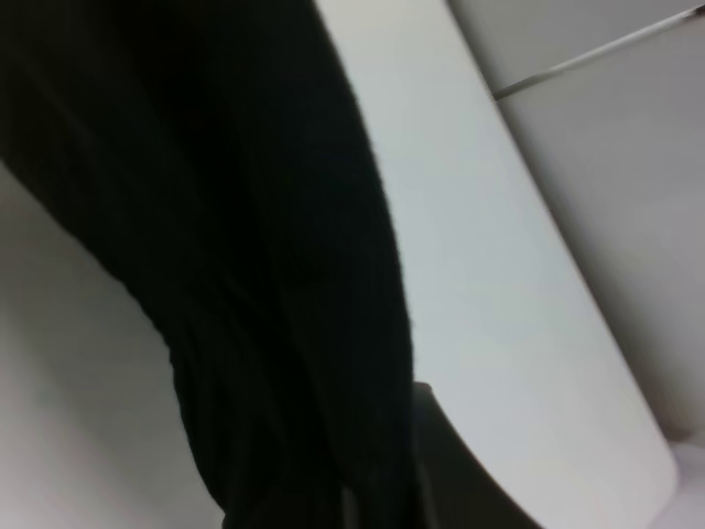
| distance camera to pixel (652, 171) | 54.9 centimetres |
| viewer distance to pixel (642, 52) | 50.2 centimetres |
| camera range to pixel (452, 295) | 56.9 centimetres |
